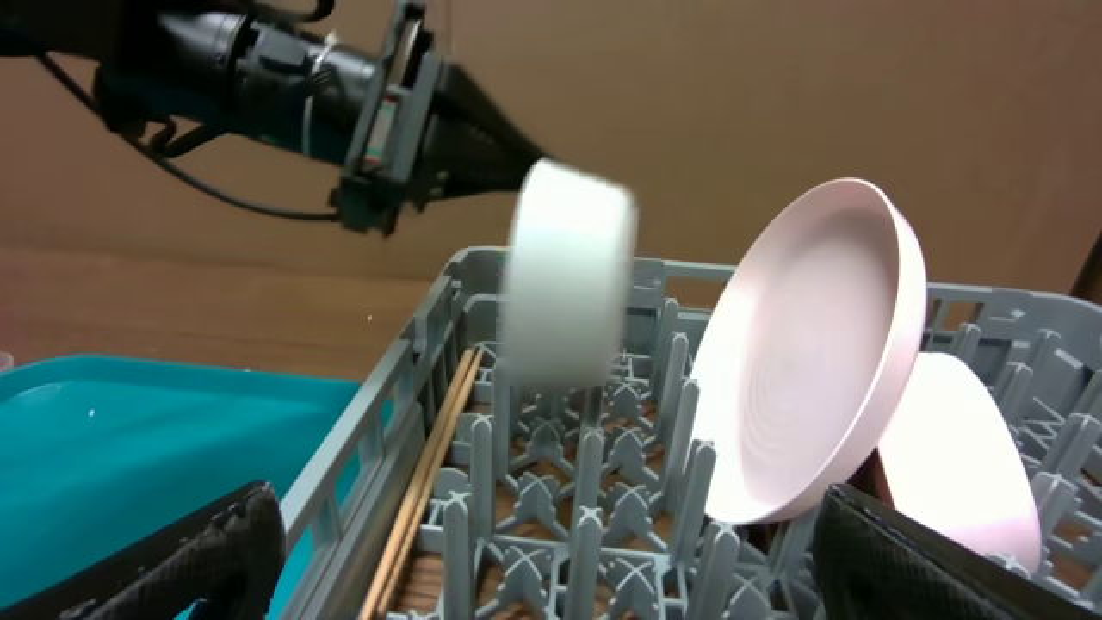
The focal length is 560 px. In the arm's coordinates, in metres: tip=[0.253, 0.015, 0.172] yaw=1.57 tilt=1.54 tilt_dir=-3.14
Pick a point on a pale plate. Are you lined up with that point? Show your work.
Pale plate: at (825, 352)
Going straight down, the gripper lands: below the picture
Error right in the picture ≈ 0.139 m
Error up in the picture ≈ 0.166 m
Picture right, in the arm's axes = (cos(yaw), sin(yaw)) = (cos(1.57), sin(1.57)) = (0.001, 1.000)
Picture up, in the arm's axes = (-sin(yaw), cos(yaw)) = (-1.000, 0.001)
Move = error right · picture right + error up · picture up = 0.139 · (0.001, 1.000) + 0.166 · (-1.000, 0.001) = (-0.166, 0.139) m
Goal = tip + move = (0.253, 0.015) + (-0.166, 0.139) = (0.087, 0.154) m
Length of the move = √((-0.166)² + 0.139²) = 0.217 m
Lined up (within 0.02 m)? 0.217 ≥ 0.02, so no
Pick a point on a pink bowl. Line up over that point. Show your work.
Pink bowl: at (956, 438)
Going straight down, the gripper lands: below the picture
Error right in the picture ≈ 0.165 m
Error up in the picture ≈ 0.106 m
Picture right, in the arm's axes = (cos(yaw), sin(yaw)) = (cos(1.57), sin(1.57)) = (0.001, 1.000)
Picture up, in the arm's axes = (-sin(yaw), cos(yaw)) = (-1.000, 0.001)
Move = error right · picture right + error up · picture up = 0.165 · (0.001, 1.000) + 0.106 · (-1.000, 0.001) = (-0.106, 0.165) m
Goal = tip + move = (0.253, 0.015) + (-0.106, 0.165) = (0.147, 0.180) m
Length of the move = √((-0.106)² + 0.165²) = 0.196 m
Lined up already (within 0.02 m)? 0.196 ≥ 0.02, so no
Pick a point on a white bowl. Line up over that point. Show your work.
White bowl: at (572, 278)
Going straight down, the gripper lands: below the picture
Error right in the picture ≈ 0.012 m
Error up in the picture ≈ 0.152 m
Picture right, in the arm's axes = (cos(yaw), sin(yaw)) = (cos(1.57), sin(1.57)) = (0.001, 1.000)
Picture up, in the arm's axes = (-sin(yaw), cos(yaw)) = (-1.000, 0.001)
Move = error right · picture right + error up · picture up = 0.012 · (0.001, 1.000) + 0.152 · (-1.000, 0.001) = (-0.152, 0.012) m
Goal = tip + move = (0.253, 0.015) + (-0.152, 0.012) = (0.101, 0.027) m
Length of the move = √((-0.152)² + 0.012²) = 0.152 m
Lined up already (within 0.02 m)? 0.152 ≥ 0.02, so no
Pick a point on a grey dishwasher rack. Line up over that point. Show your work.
Grey dishwasher rack: at (569, 465)
Going straight down, the gripper lands: below the picture
Error right in the picture ≈ 0.023 m
Error up in the picture ≈ 0.200 m
Picture right, in the arm's axes = (cos(yaw), sin(yaw)) = (cos(1.57), sin(1.57)) = (0.001, 1.000)
Picture up, in the arm's axes = (-sin(yaw), cos(yaw)) = (-1.000, 0.001)
Move = error right · picture right + error up · picture up = 0.023 · (0.001, 1.000) + 0.200 · (-1.000, 0.001) = (-0.200, 0.023) m
Goal = tip + move = (0.253, 0.015) + (-0.200, 0.023) = (0.053, 0.038) m
Length of the move = √((-0.200)² + 0.023²) = 0.201 m
Lined up already (within 0.02 m)? 0.201 ≥ 0.02, so no
